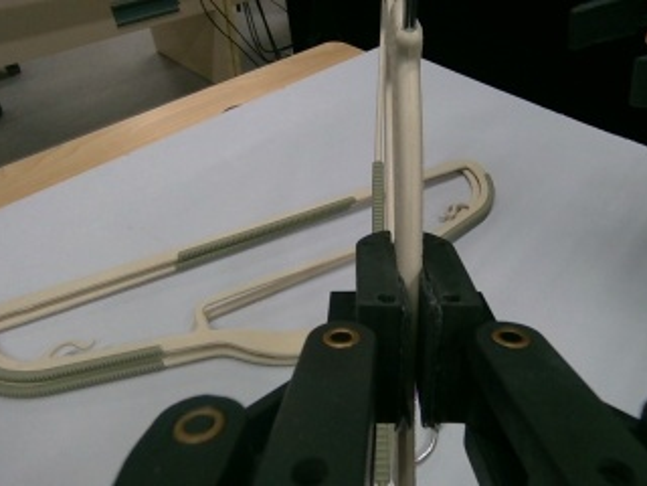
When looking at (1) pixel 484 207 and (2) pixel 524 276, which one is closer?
(2) pixel 524 276

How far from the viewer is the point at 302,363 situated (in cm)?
6.7

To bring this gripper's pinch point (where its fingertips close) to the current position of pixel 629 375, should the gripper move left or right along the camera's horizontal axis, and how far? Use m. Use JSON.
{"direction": "right", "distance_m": 0.179}

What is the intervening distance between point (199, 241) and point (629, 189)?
1.294ft

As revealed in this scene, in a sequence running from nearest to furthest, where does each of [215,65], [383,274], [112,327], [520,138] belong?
[383,274], [112,327], [520,138], [215,65]

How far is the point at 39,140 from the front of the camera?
60.15 inches

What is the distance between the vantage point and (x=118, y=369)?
27.6cm

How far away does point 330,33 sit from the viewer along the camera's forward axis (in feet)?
4.728

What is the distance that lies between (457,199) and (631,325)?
0.551ft

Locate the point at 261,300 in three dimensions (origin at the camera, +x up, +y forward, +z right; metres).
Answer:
(-0.041, 0.316, -0.043)

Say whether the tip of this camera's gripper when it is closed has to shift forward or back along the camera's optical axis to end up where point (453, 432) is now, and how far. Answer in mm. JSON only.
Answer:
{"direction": "forward", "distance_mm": 135}

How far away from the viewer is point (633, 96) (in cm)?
19.7

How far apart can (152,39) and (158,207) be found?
2.049 meters

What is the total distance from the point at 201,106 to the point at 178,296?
0.307 meters

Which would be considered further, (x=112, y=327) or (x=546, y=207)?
(x=546, y=207)

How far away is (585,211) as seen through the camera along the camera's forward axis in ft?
1.231

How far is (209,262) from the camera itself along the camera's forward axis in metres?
0.342

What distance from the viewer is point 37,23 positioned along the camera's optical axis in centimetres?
122.5

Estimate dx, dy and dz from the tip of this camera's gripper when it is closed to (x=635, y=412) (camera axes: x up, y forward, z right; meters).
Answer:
(-0.095, 0.138, 0.171)

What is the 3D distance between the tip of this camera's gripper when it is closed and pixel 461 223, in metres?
0.268

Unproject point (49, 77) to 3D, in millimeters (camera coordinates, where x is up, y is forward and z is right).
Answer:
(662, 1837, -1095)

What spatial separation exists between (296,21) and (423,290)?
154.7cm

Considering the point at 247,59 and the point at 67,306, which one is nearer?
the point at 67,306

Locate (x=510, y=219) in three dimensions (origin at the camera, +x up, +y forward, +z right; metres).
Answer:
(0.020, 0.370, 0.163)

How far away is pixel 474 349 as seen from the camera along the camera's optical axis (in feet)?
0.232

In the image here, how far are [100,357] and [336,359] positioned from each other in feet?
0.837

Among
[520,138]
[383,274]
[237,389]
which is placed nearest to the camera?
[383,274]
